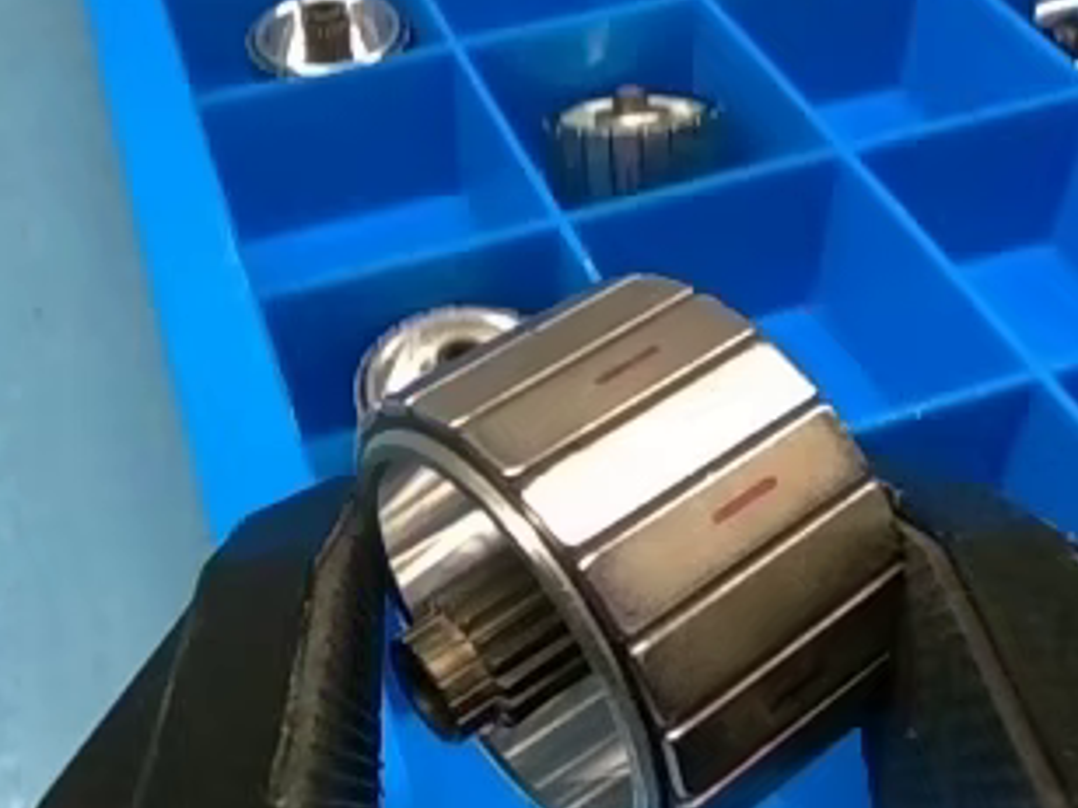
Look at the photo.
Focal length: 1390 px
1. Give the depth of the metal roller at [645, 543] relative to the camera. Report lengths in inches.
The depth is 3.0 inches.
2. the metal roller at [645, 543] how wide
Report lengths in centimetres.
I'd estimate 3.3 centimetres.
